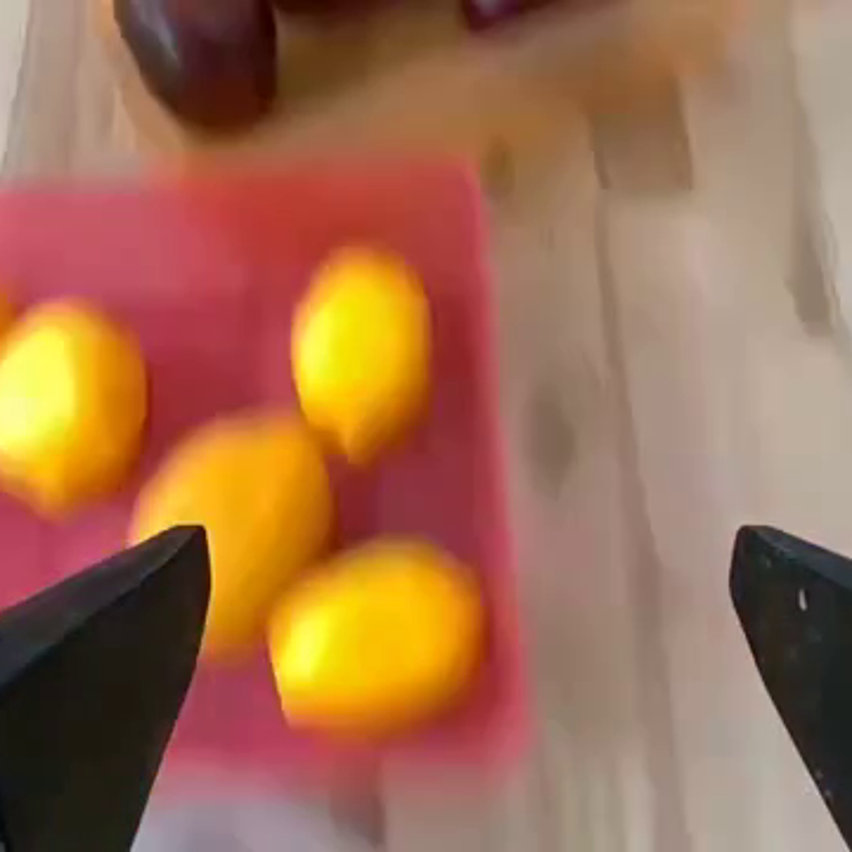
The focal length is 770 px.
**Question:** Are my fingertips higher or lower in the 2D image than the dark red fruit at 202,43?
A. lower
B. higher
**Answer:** A

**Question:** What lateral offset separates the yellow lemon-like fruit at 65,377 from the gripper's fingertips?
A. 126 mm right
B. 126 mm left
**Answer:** B

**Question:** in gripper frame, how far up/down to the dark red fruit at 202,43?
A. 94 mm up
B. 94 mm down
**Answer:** A

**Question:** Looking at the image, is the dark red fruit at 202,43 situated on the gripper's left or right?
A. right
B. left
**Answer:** B

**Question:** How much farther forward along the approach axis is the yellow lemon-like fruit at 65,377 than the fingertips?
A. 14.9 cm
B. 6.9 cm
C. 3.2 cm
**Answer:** A

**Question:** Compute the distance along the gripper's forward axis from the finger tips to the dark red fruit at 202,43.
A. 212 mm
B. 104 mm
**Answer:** A

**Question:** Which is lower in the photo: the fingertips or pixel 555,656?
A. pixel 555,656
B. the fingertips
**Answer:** A

